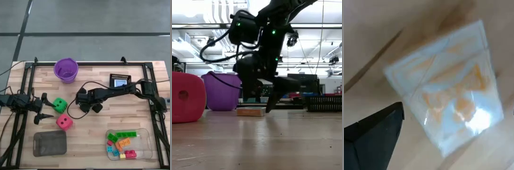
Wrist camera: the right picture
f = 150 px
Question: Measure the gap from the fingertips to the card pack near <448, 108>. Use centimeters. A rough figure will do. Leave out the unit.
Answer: 1

